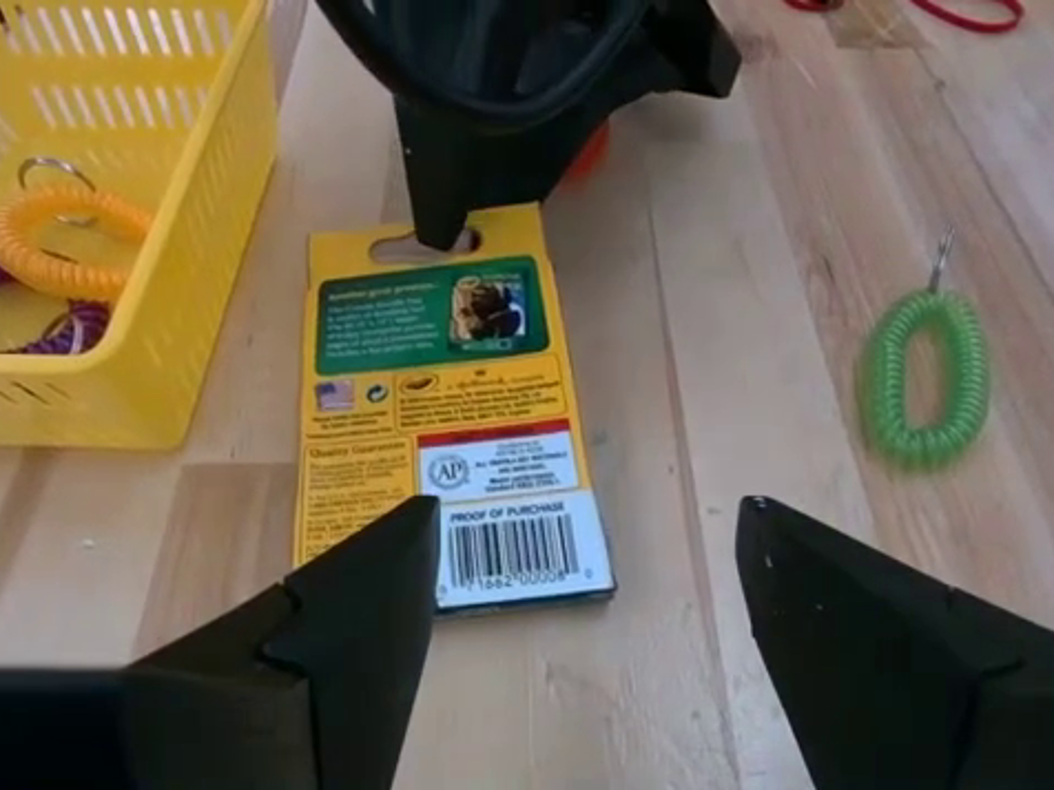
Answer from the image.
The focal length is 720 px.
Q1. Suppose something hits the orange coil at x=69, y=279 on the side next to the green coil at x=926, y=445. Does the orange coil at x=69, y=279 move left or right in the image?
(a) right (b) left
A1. b

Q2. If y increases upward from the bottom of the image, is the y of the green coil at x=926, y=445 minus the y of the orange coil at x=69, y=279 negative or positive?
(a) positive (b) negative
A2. b

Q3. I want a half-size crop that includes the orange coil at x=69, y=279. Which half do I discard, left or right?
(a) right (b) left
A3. a

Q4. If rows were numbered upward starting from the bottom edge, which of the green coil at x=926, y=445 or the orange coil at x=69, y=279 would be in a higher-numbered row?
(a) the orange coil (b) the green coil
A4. a

